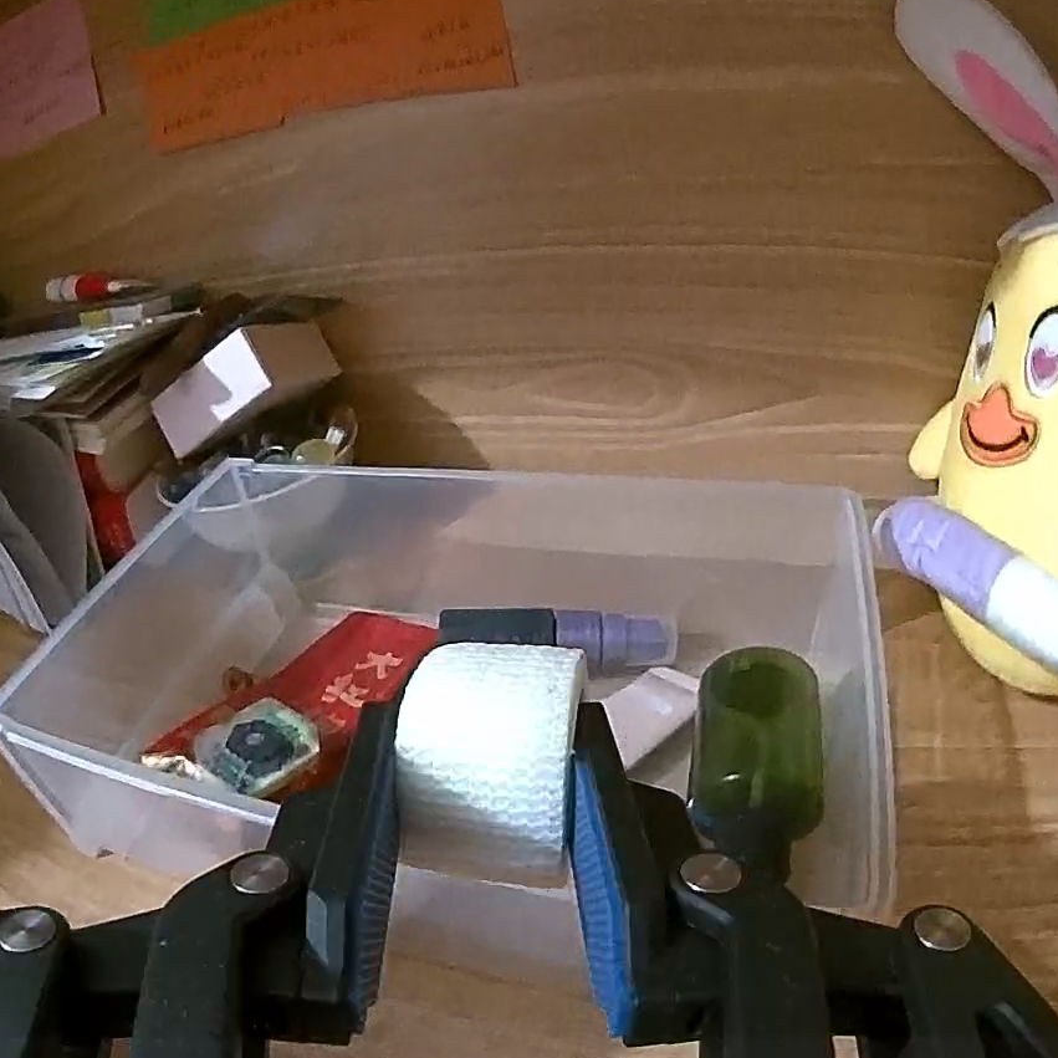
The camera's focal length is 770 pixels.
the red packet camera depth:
305 millimetres
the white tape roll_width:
24 millimetres
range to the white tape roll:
107 millimetres
